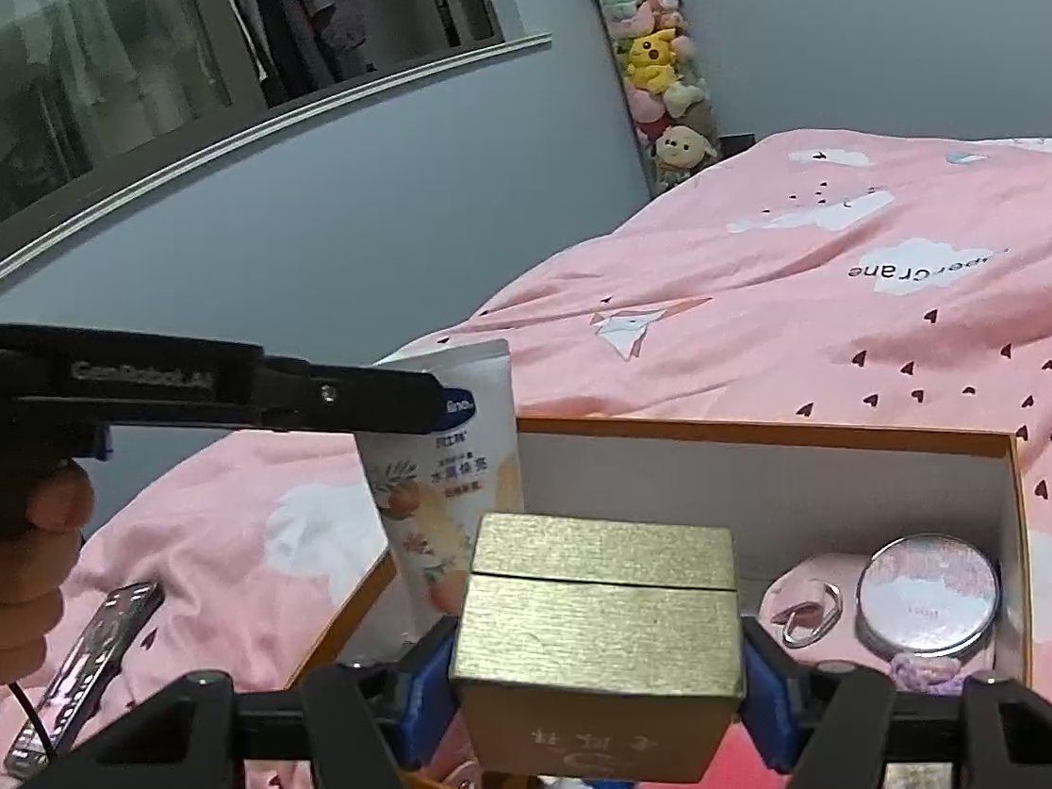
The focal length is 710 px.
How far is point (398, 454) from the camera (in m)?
0.216
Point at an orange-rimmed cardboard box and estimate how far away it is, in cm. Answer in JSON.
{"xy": [1013, 491], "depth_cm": 27.3}
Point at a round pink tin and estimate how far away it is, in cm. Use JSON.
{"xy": [928, 595], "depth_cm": 31.1}
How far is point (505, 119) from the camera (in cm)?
181.7
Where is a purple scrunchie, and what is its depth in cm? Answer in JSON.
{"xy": [928, 672], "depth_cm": 26.3}
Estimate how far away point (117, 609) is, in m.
0.378
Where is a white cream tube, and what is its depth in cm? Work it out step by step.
Position in the image: (448, 510)
Edge pixels: (372, 493), (520, 478)
Apparent size = sqrt((520 - 372)**2 + (493 - 478)**2) = 149 px
True size ~ 5.0 cm
Depth = focal length * true size / apparent size = 710 * 5.0 / 149 = 23.8 cm
